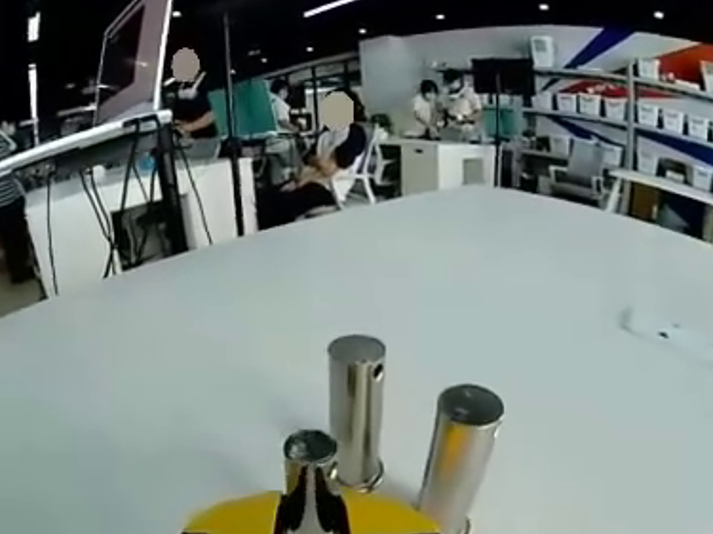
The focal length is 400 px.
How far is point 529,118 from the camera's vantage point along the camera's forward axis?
4.660 m

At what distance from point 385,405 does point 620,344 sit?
19.8 centimetres

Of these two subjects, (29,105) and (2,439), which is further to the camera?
(29,105)

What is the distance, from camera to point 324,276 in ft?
1.228

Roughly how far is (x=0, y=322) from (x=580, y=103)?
5354 millimetres

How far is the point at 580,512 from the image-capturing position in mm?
129

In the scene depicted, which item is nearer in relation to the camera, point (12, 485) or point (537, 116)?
point (12, 485)

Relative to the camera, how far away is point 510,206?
725mm

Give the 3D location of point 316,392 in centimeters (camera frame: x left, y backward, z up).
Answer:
(2.1, -21.1, -6.8)

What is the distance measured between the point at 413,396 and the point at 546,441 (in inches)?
3.03

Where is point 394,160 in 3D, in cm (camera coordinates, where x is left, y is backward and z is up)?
(-36.2, -357.2, 96.5)

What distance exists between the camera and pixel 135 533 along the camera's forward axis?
11.4 cm

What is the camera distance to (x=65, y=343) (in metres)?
0.252

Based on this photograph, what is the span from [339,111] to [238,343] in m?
2.309

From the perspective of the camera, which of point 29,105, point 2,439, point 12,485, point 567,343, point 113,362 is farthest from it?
point 29,105

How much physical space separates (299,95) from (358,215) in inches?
185.49

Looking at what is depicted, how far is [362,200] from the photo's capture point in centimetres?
249.9

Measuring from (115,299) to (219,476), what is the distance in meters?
0.256

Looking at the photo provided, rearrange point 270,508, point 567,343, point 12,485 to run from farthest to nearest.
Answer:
point 567,343
point 12,485
point 270,508

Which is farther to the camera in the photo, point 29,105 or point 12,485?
point 29,105

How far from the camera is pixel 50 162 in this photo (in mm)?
377

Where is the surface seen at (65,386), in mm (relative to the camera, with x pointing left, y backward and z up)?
(184, -200, -73)

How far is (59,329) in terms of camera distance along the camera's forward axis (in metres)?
0.271
